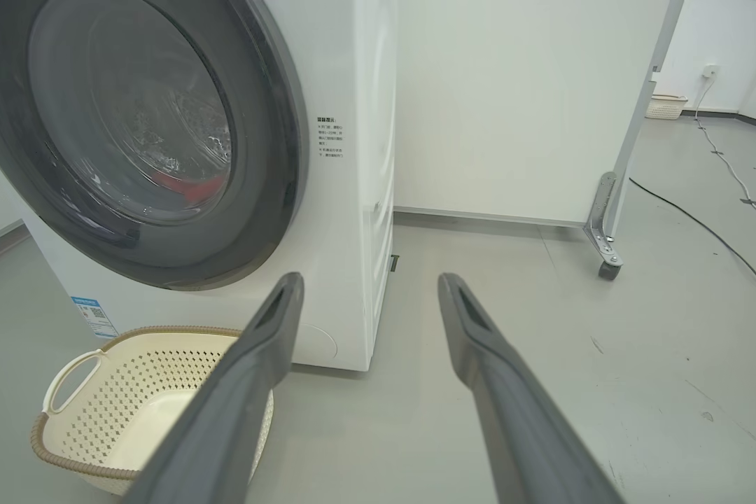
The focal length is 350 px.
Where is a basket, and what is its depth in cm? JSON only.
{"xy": [96, 436], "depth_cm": 48.5}
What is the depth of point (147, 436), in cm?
52.7
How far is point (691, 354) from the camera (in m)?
0.641
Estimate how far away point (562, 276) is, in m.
0.863
